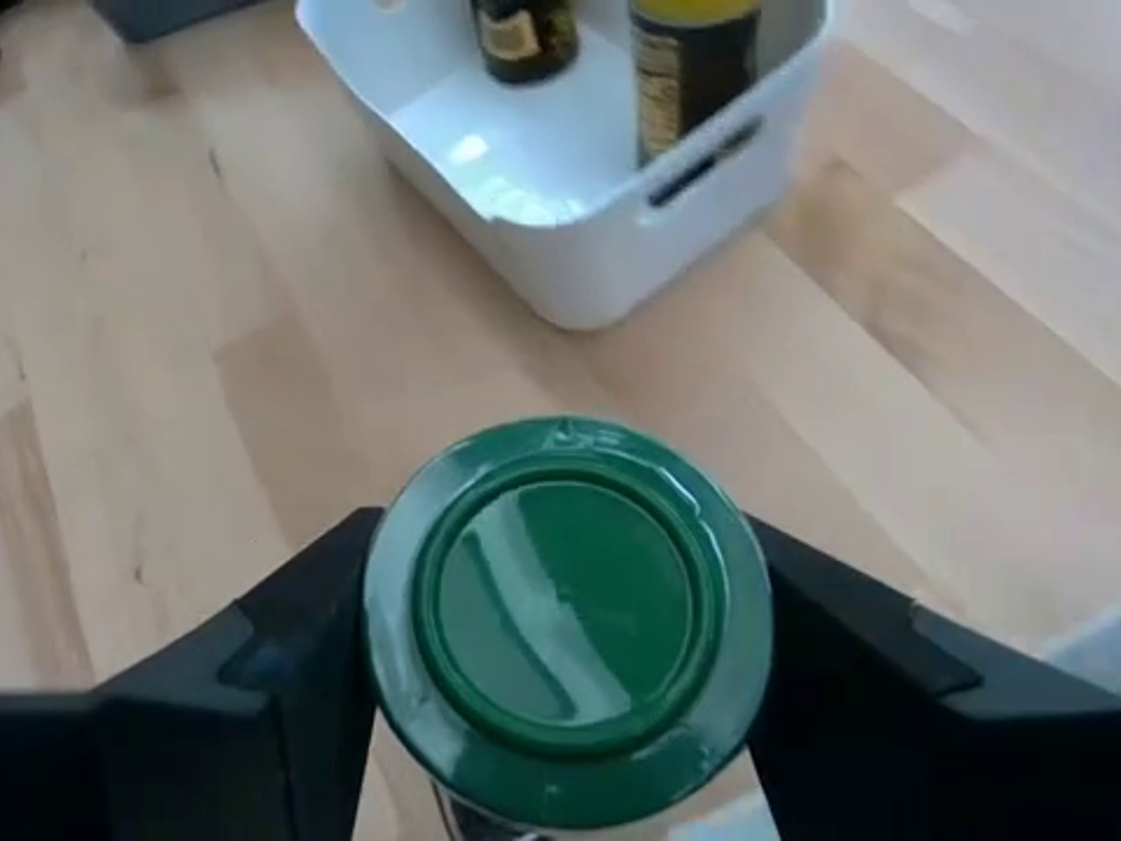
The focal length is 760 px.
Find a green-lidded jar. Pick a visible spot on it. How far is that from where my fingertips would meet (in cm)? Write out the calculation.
Where the fingertips would meet: at (550, 544), depth ≈ 10.9 cm
Green-lidded jar: at (568, 599), depth ≈ 7.8 cm
Forward = object depth − fingertip depth = 7.8 − 10.9 = -3.1 cm
Right of the fingertips ≈ -0.1 cm
Down from the fingertips ≈ 0.0 cm
Distance = √(forward² + right² + down²) = √((-3.1)² + (-0.1)² + 0.0²) = 3.1 cm
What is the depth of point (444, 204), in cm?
33.2
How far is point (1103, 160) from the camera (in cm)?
28.8
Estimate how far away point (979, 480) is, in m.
0.251
